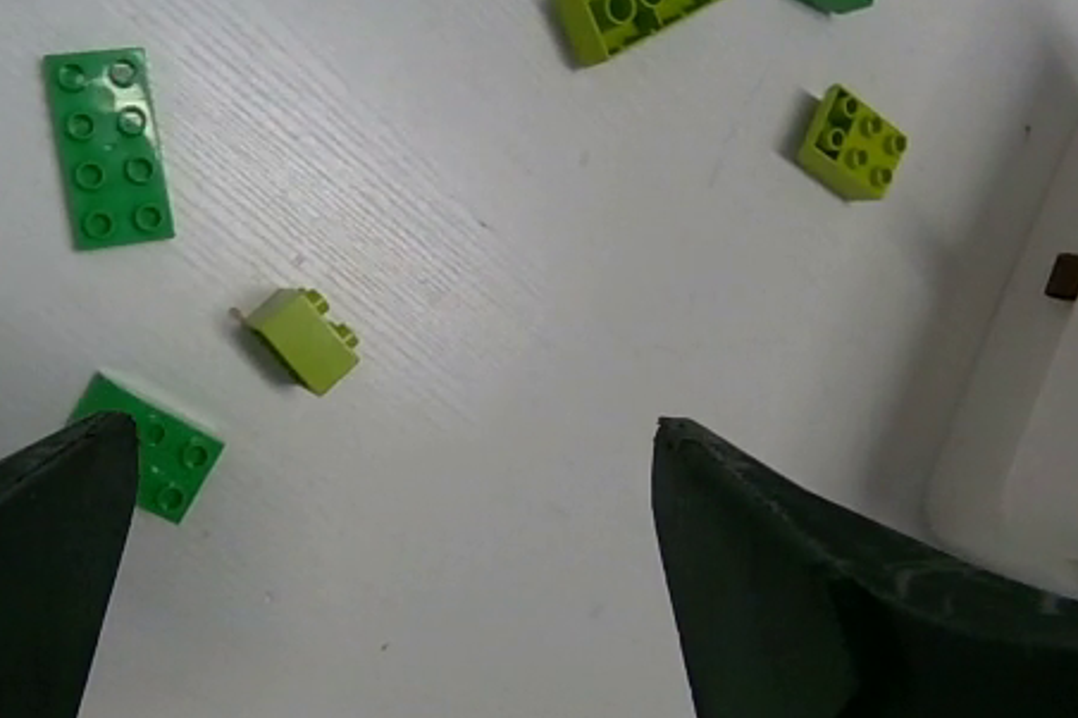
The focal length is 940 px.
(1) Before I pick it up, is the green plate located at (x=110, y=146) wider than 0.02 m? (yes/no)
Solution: yes
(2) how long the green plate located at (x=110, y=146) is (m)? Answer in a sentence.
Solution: My estimate is 0.064 m.
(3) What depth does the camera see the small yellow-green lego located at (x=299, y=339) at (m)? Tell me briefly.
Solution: About 0.313 m from the camera.
